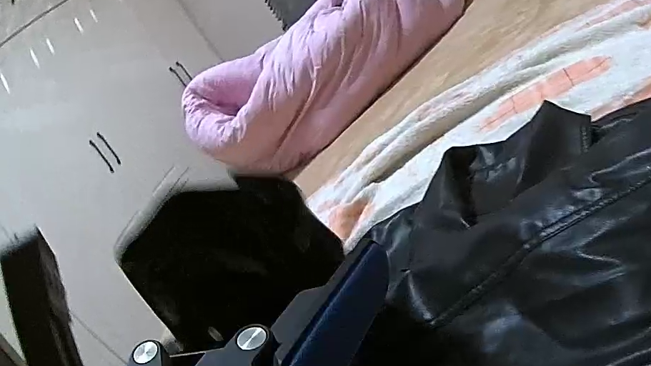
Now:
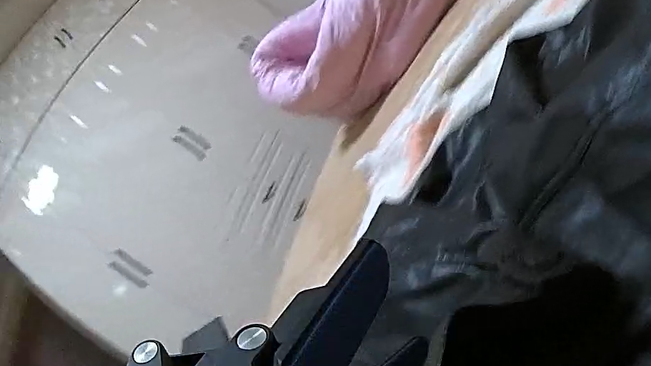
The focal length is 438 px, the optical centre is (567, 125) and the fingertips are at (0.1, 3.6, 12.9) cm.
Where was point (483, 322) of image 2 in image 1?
out of view
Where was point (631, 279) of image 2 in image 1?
out of view
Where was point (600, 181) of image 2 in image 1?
[521, 298]
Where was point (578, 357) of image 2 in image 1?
out of view
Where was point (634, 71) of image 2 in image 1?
[565, 210]
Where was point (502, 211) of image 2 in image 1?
[422, 305]
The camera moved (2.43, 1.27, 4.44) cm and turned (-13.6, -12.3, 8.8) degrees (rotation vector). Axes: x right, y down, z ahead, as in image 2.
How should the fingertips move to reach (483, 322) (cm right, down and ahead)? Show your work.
In image 1: out of view, so can't triangulate
Depth ~ 16.4 cm
Right of the camera ~ -3.4 cm
Down from the camera ~ 8.1 cm
From the fingertips = (right, down, depth) - fingertips = (-3.4, 8.1, 16.4) - (0.1, 3.6, 12.9) = (-3.5, 4.5, 3.5) cm
Would the fingertips close on that exact spot? no
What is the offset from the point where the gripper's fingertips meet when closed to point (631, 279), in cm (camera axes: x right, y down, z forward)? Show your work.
In image 1: out of view, so can't triangulate
Depth ~ 19.1 cm
Right of the camera ~ 2.9 cm
Down from the camera ~ 7.1 cm
From the fingertips = (right, down, depth) - fingertips = (2.9, 7.1, 19.1) - (0.1, 3.6, 12.9) = (2.8, 3.5, 6.2) cm
Would the fingertips close on that exact spot? no
